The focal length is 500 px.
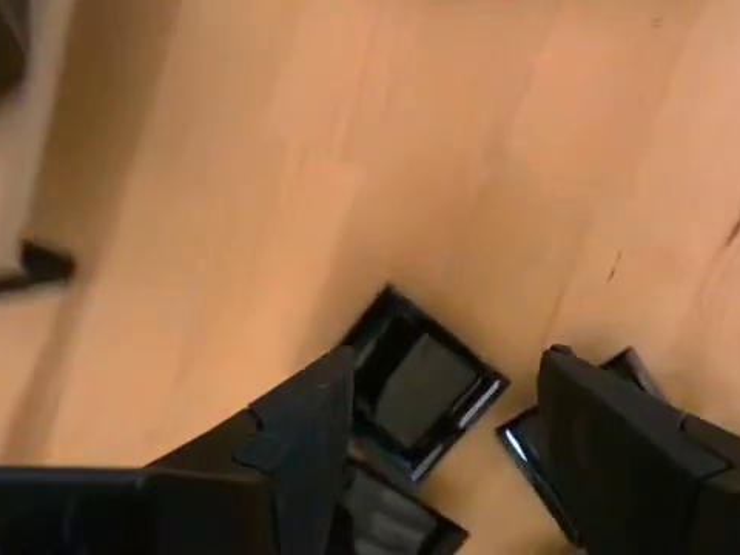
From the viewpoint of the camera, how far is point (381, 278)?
21.0 centimetres

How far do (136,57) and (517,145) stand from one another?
0.161 meters

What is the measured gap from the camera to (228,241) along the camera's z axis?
0.702 ft

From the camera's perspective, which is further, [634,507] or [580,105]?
[580,105]

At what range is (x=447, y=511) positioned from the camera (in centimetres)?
21.8

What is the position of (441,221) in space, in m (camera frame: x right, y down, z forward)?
(0.030, -0.023, 0.206)

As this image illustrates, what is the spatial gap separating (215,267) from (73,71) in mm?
100

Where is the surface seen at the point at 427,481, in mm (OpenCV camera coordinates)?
(26, 90, 218)

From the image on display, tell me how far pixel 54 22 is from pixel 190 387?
0.518 ft

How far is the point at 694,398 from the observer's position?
205mm

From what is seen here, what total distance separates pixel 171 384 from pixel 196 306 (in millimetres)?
38

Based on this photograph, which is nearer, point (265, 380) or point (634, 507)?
point (634, 507)

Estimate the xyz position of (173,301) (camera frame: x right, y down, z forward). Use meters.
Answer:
(-0.085, 0.010, 0.219)

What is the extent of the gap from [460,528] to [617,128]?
17.9cm

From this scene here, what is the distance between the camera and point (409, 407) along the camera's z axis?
8.01 inches

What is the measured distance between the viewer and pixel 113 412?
227 millimetres

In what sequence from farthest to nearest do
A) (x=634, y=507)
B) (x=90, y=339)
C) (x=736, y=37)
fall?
1. (x=90, y=339)
2. (x=736, y=37)
3. (x=634, y=507)

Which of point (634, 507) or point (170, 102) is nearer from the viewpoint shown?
point (634, 507)

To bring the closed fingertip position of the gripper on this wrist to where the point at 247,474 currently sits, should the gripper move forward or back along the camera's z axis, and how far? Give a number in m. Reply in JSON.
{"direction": "back", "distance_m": 0.052}

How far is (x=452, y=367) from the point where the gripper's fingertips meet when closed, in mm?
95

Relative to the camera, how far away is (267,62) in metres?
0.204

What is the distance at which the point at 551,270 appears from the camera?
20.4 centimetres

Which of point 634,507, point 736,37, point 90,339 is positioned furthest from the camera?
point 90,339

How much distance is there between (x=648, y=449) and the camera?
0.195 ft

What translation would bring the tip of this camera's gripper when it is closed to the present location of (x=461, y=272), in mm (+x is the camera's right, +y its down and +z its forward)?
(25, -22, 98)

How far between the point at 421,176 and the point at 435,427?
0.103m

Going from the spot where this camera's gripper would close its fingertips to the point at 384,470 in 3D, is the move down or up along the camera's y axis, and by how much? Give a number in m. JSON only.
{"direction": "down", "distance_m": 0.061}
